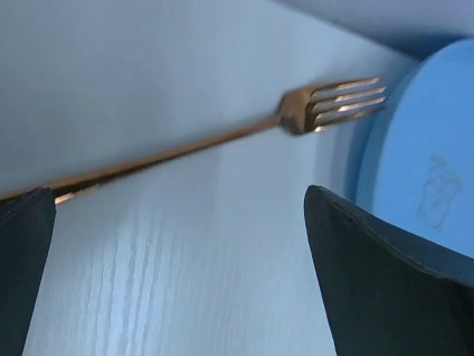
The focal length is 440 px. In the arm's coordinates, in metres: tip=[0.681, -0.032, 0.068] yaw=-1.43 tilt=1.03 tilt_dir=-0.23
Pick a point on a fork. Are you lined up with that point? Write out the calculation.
Fork: at (309, 109)
Going straight down, the gripper lands at: (132, 193)
Gap right in the image ≈ 0.095 m
Gap up in the image ≈ 0.040 m
Image right, in the arm's axes = (cos(yaw), sin(yaw)) = (cos(-1.43), sin(-1.43)) = (0.140, -0.990)
Image up, in the arm's axes = (-sin(yaw), cos(yaw)) = (0.990, 0.140)
Move = gap right × image right + gap up × image up = 0.095 × (0.140, -0.990) + 0.040 × (0.990, 0.140) = (0.053, -0.088) m
New position = tip + move = (0.681, -0.032) + (0.053, -0.088) = (0.734, -0.120) m
Length of the move = √(0.053² + (-0.088)²) = 0.103 m
Lined up (within 0.02 m)? 0.103 ≥ 0.02, so no
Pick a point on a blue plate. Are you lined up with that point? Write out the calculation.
Blue plate: at (443, 170)
Going straight down, the gripper lands at: (132, 193)
Gap right in the image ≈ 0.217 m
Gap up in the image ≈ 0.008 m
Image right, in the arm's axes = (cos(yaw), sin(yaw)) = (cos(-1.43), sin(-1.43)) = (0.140, -0.990)
Image up, in the arm's axes = (-sin(yaw), cos(yaw)) = (0.990, 0.140)
Move = gap right × image right + gap up × image up = 0.217 × (0.140, -0.990) + 0.008 × (0.990, 0.140) = (0.038, -0.214) m
New position = tip + move = (0.681, -0.032) + (0.038, -0.214) = (0.719, -0.246) m
Length of the move = √(0.038² + (-0.214)²) = 0.217 m
Lined up (within 0.02 m)? 0.217 ≥ 0.02, so no
